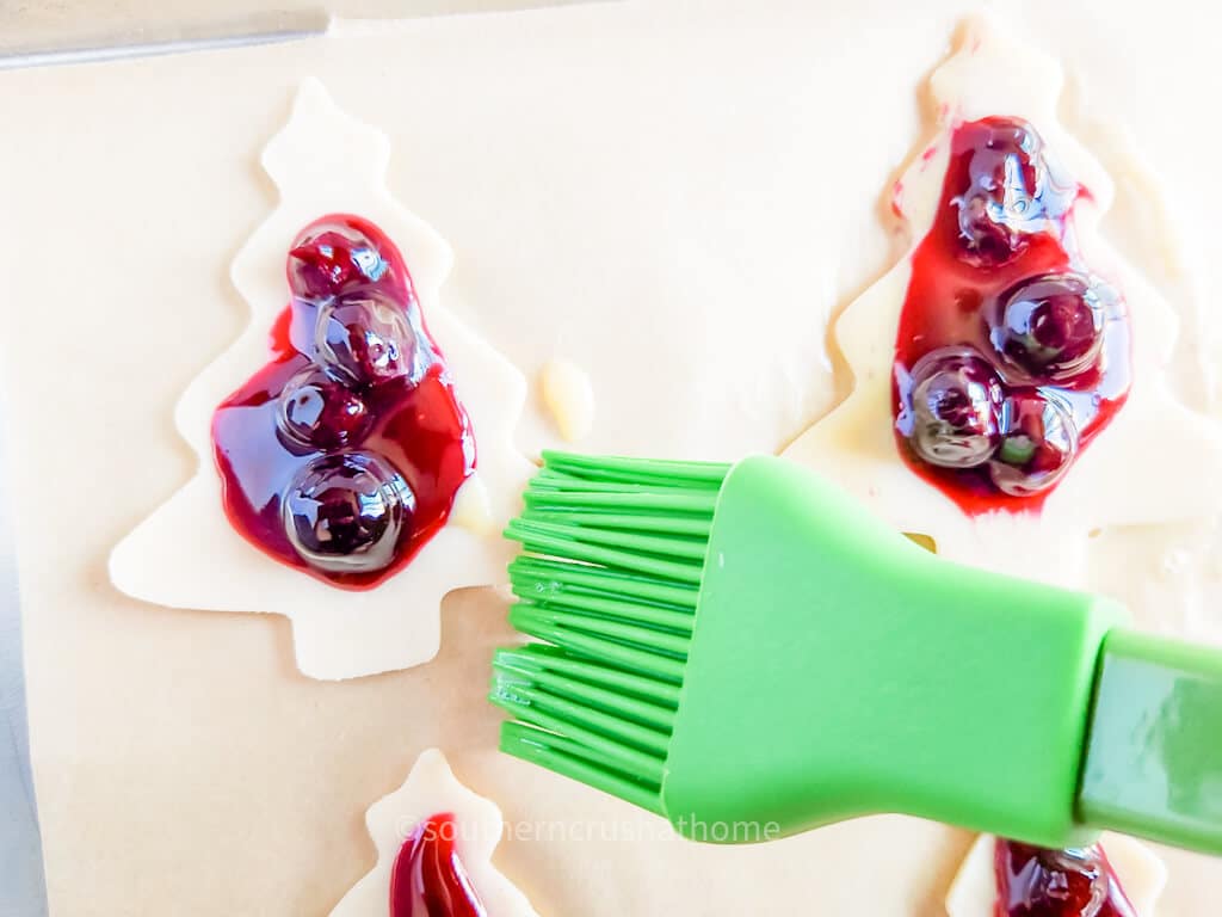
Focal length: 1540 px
The physical width of the shiny cherry glaze at <1003, 330> comes out to 3.2 cm.
Width-wise, the uncooked pastry at <481, 377> comes in at 5.1 cm.
Along its longest axis, the uncooked pastry at <481, 377> measures 8.1 cm.
At full length, the shiny cherry glaze at <1003, 330> measures close to 5.5 cm.
